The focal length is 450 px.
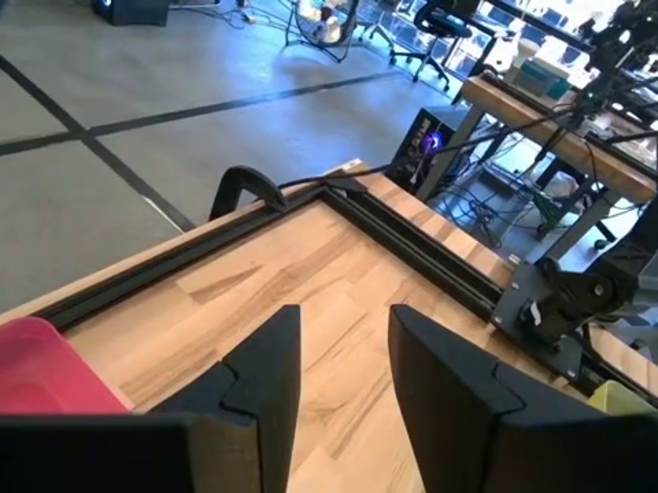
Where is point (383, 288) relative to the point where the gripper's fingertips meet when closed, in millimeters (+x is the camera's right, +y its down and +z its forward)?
(67, 35, 486)

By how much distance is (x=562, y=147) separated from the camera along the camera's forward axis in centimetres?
166.8

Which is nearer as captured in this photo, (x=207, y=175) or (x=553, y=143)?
(x=553, y=143)

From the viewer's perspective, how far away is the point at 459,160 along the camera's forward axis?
2552 millimetres

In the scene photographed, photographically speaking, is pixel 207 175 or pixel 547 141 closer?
pixel 547 141

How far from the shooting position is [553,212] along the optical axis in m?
2.890

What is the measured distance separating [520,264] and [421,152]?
1.873m

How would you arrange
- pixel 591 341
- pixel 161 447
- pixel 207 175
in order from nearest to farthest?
pixel 161 447
pixel 591 341
pixel 207 175

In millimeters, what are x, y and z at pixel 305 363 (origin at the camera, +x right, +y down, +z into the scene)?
(-25, 121, 456)

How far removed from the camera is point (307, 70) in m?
3.731

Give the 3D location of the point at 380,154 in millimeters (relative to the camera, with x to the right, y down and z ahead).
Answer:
(347, -633, 3067)

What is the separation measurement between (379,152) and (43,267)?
2.209m

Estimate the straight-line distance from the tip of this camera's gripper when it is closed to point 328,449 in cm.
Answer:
32.9

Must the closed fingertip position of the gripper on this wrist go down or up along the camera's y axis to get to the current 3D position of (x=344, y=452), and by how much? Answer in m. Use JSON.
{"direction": "down", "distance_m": 0.167}

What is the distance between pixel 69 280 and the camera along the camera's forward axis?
141.8cm

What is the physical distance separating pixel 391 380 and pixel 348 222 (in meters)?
0.272

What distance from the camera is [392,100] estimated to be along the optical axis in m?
3.933

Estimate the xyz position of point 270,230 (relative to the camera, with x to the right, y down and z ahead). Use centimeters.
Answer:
(-7.9, -2.1, 59.5)

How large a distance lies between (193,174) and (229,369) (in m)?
2.164

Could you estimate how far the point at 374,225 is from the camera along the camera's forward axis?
679 mm

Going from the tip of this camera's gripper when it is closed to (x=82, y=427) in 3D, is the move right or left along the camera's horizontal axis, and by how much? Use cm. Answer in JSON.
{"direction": "left", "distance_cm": 2.4}

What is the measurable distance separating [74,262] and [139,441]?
1.686m

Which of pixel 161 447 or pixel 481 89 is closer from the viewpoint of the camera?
pixel 161 447

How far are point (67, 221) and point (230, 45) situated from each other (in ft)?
8.018

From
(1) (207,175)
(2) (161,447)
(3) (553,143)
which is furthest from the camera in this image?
(1) (207,175)

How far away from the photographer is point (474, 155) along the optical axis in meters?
2.807

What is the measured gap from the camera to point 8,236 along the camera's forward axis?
145.6 cm
